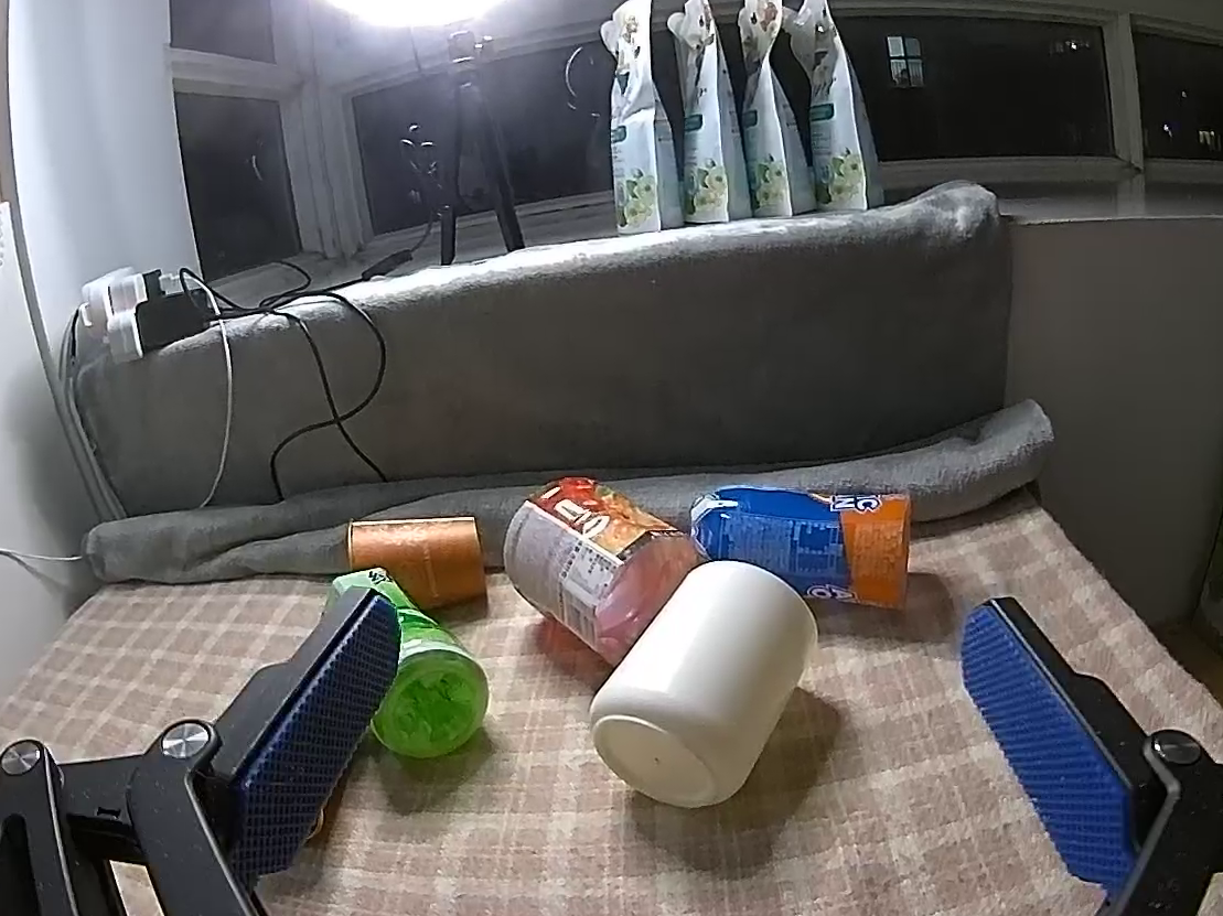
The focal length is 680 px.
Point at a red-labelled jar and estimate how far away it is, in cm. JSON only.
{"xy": [599, 570], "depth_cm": 32.4}
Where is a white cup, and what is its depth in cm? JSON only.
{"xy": [703, 683], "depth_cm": 24.7}
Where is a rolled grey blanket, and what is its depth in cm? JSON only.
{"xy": [460, 494], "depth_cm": 47.2}
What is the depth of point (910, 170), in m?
1.172
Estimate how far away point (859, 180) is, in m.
0.581
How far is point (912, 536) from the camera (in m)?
0.426
